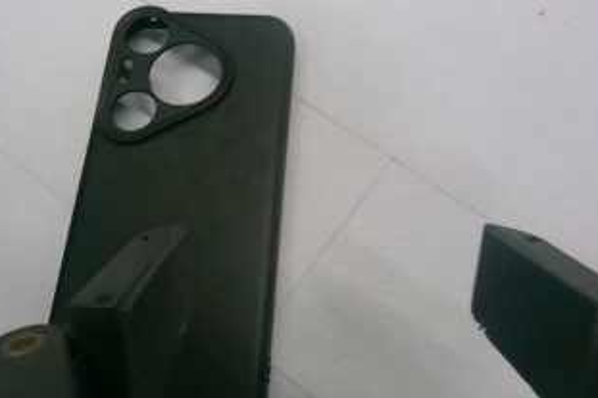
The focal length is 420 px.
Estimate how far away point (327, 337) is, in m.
0.15
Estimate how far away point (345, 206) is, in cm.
16.3
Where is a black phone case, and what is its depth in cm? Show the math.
Position in the image: (191, 170)
Edge pixels: (74, 214), (277, 230)
Size in the image = sqrt((277 - 74)^2 + (230 - 214)^2) = 204 px
True size ≈ 7.7 cm
Depth = focal length * true size / size in the image = 420 * 7.7 / 204 = 15.9 cm
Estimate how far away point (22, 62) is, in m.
0.18
